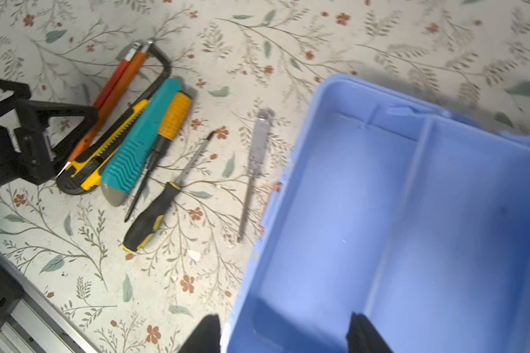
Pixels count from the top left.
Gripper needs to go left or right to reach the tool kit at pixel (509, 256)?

right

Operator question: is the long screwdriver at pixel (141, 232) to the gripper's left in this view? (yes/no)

yes

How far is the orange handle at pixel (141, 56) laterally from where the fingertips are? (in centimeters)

left 18 centimeters

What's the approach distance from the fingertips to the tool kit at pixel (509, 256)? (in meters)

0.10 meters

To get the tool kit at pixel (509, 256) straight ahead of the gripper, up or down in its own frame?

down

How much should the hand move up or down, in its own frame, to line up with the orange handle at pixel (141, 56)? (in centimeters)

up 5 centimeters

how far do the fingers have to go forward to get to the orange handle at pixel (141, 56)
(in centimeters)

32 centimeters

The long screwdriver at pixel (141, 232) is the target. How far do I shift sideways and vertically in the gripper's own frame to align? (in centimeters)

left 16 centimeters, then down 11 centimeters

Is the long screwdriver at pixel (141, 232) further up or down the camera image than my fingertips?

up

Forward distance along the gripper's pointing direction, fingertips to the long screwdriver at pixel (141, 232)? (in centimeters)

19 centimeters

